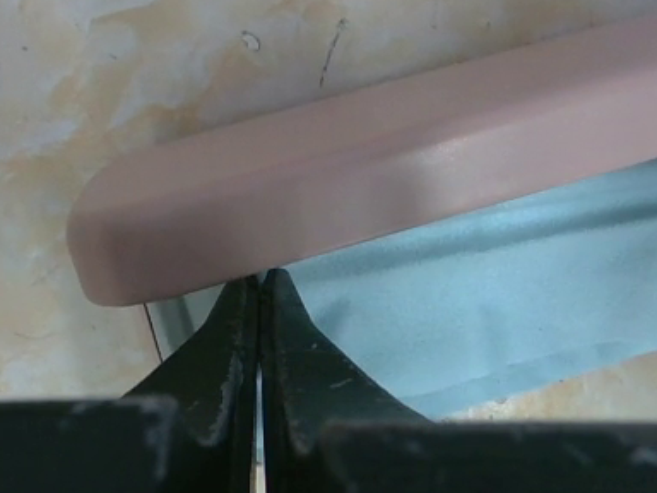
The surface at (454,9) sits 7.2 inches from the camera.
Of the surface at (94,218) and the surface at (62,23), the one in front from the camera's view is the surface at (94,218).
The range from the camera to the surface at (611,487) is 1.3 inches.
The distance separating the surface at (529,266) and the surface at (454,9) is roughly 2.9 inches.
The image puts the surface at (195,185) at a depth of 3.8 inches.
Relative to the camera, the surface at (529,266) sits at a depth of 6.6 inches.
